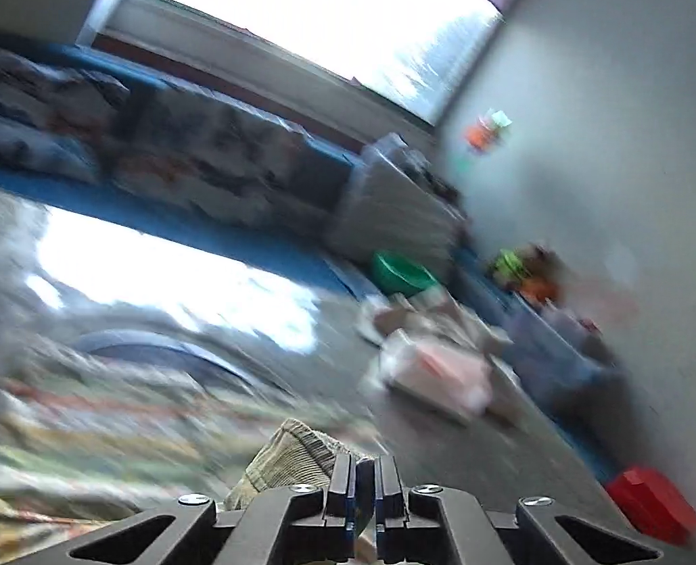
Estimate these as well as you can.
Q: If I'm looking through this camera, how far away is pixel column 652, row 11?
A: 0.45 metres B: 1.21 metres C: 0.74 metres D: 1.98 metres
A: D
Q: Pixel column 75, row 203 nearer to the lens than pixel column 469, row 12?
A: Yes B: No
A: A
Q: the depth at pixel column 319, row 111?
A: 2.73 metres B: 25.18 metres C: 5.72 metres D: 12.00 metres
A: A
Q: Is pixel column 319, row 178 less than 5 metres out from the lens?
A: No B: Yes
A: B
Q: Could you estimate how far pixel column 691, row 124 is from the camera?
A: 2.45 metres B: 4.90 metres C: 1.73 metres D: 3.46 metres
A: C
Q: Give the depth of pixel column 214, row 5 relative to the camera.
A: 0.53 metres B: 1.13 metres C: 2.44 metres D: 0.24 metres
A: C
